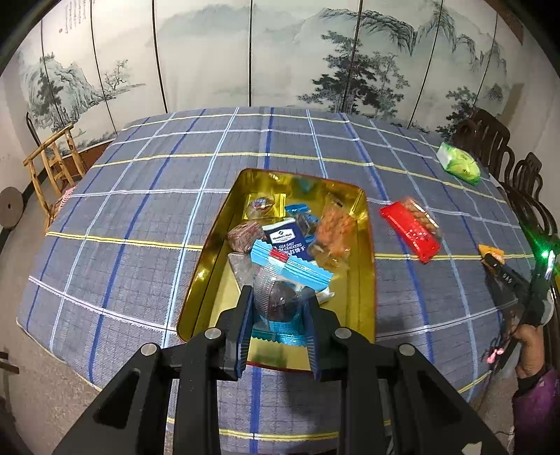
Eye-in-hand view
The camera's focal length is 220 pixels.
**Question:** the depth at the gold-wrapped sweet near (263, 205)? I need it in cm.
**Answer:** 28.5 cm

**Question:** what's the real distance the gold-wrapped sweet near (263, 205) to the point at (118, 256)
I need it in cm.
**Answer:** 22.6 cm

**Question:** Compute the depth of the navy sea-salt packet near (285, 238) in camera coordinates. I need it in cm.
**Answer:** 26.1 cm

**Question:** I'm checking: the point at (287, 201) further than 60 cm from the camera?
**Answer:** no

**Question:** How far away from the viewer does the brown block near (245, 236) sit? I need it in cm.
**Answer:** 22.5 cm

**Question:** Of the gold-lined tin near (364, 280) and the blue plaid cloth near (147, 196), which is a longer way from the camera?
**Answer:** the blue plaid cloth

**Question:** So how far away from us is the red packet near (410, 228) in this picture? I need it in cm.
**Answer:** 29.3 cm

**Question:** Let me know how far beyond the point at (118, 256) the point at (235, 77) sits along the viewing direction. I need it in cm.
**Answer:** 61.6 cm

